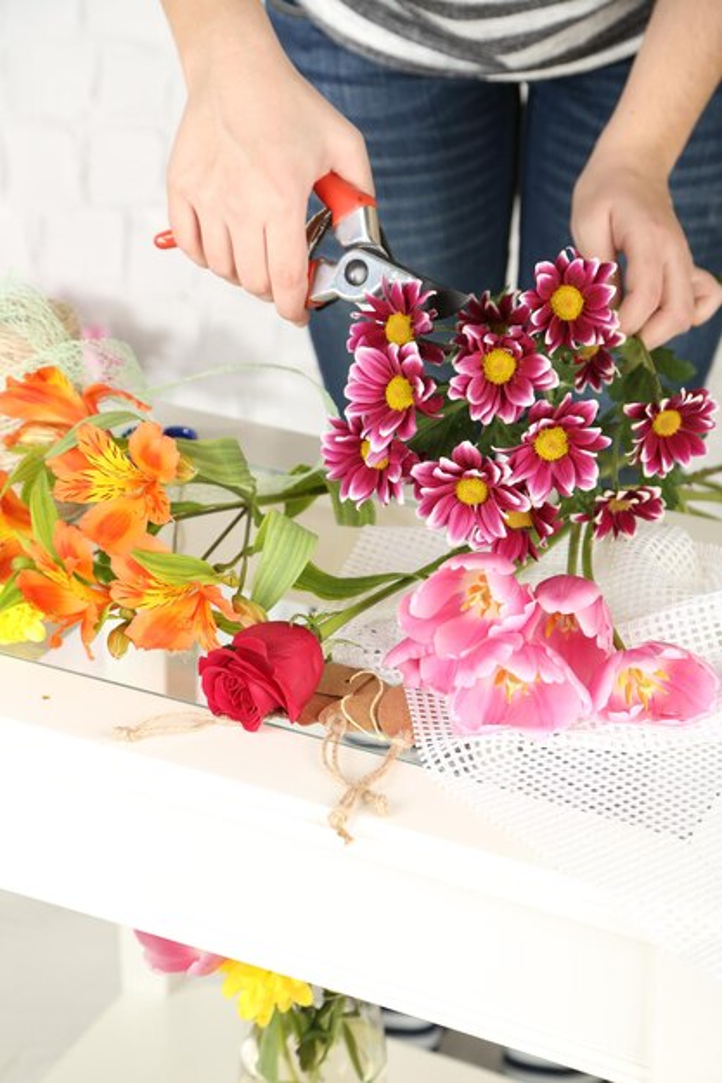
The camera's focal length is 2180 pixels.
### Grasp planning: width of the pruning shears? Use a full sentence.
The breadth of the pruning shears is about 6.9 centimeters.

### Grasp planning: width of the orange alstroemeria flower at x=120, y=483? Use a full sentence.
The breadth of the orange alstroemeria flower at x=120, y=483 is about 6.7 centimeters.

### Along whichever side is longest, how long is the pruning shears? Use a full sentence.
A ruler laid along the pruning shears would read about 18.2 centimeters.

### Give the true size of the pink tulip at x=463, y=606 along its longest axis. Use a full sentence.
The physical length of the pink tulip at x=463, y=606 comes to roughly 7.9 centimeters.

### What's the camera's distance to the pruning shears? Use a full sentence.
As far as I can tell, the pruning shears are 127.2 centimeters from the camera.

